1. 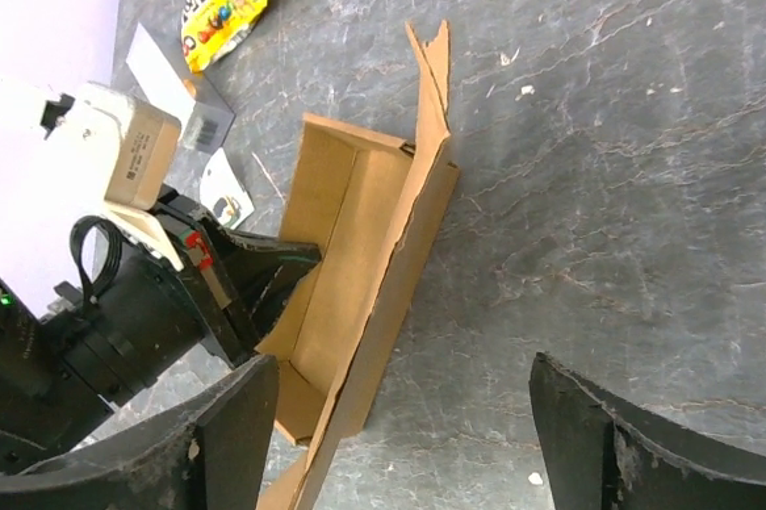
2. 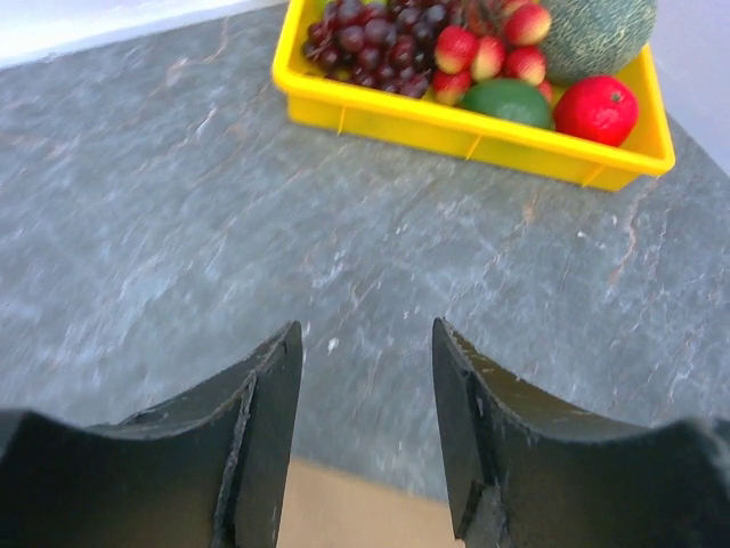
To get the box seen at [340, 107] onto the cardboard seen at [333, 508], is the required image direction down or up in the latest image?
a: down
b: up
a
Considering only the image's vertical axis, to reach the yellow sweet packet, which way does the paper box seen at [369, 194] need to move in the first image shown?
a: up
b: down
a
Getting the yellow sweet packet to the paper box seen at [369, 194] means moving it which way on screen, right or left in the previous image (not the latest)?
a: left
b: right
b
